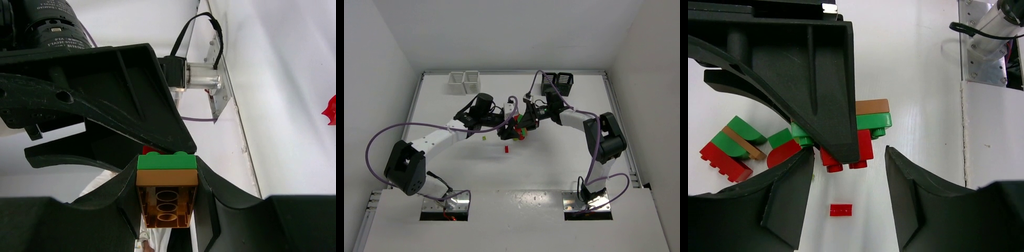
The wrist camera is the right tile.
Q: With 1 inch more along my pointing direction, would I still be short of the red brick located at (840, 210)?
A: No.
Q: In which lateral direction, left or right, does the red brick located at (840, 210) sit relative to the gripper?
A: Left.
